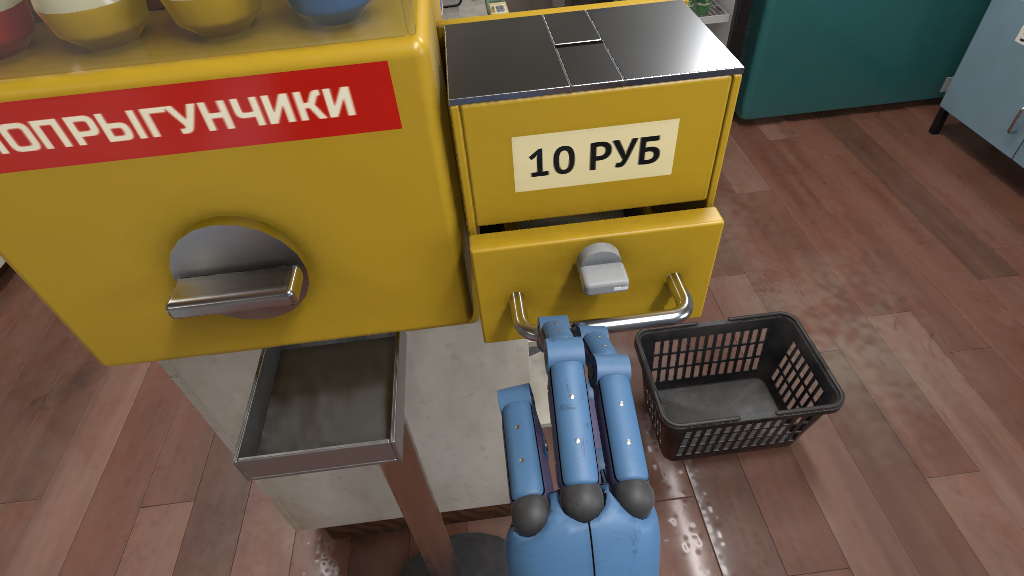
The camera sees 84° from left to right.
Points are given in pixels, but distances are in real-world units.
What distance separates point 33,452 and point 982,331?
277.8 centimetres

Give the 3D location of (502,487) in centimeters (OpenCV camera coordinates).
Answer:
(-2.1, 45.1, 129.1)

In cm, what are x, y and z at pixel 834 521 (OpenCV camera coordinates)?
(75.7, 54.8, 134.1)

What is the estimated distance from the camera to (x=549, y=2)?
275.9 cm

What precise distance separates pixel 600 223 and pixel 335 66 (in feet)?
0.546

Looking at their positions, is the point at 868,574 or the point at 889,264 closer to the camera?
the point at 868,574

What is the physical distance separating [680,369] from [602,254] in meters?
1.441

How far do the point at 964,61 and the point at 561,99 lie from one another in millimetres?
2734

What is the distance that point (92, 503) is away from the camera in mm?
1496

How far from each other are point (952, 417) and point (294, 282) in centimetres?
178.5

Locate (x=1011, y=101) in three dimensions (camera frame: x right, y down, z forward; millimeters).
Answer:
(1803, -673, 2063)

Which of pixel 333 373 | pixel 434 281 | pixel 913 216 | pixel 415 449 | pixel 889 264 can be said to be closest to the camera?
pixel 434 281

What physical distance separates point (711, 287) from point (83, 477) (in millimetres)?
1931

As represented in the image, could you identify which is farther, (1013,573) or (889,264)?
(889,264)

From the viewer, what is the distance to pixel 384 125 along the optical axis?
288mm

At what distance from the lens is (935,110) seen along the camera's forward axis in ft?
8.503

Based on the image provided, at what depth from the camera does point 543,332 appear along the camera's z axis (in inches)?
10.74

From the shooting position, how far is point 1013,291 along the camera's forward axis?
1.804m

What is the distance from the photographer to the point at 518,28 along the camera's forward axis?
341 millimetres

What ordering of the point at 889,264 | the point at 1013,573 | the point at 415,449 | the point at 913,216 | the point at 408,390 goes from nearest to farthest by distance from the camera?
the point at 415,449
the point at 408,390
the point at 1013,573
the point at 889,264
the point at 913,216

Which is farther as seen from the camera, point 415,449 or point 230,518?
point 230,518

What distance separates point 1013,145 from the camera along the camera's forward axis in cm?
207.5

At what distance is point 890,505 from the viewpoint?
135.9 centimetres
